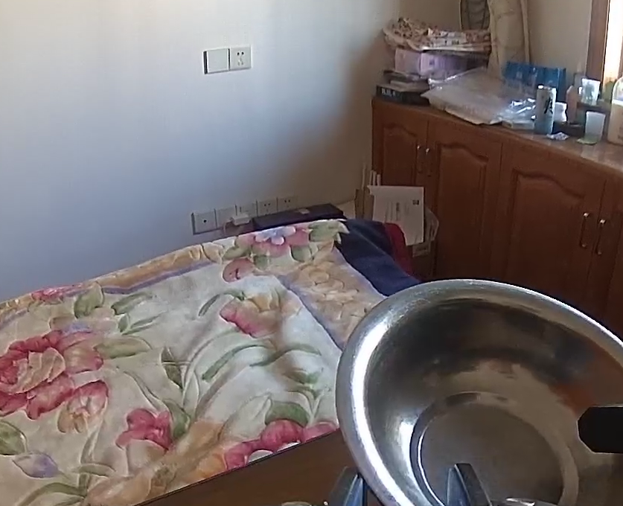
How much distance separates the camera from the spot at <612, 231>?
1.25 meters

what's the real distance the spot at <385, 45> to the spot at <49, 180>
1.37 meters

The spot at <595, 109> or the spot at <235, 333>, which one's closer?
the spot at <235, 333>

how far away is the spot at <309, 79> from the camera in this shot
2.08 meters

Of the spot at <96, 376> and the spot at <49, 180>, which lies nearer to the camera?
the spot at <96, 376>

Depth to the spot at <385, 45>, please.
2.15 meters

